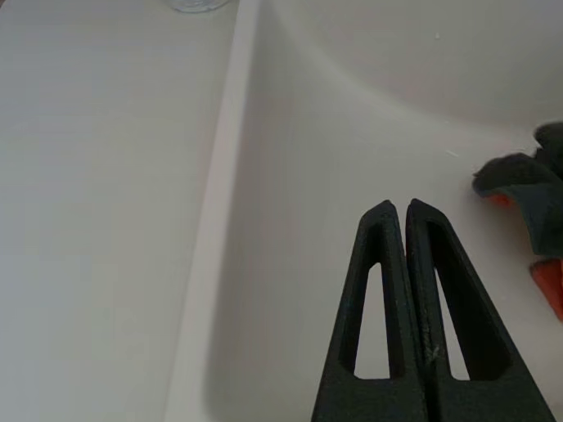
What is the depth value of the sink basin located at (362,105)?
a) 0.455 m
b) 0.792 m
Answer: a
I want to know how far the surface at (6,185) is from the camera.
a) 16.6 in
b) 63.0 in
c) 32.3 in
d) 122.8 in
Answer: a
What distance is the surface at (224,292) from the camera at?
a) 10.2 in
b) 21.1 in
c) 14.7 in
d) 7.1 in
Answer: a
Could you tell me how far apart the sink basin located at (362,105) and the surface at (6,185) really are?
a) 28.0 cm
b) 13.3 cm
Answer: a
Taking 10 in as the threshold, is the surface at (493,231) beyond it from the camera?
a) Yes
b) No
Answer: a
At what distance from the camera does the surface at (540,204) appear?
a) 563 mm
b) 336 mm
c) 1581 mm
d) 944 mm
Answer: b
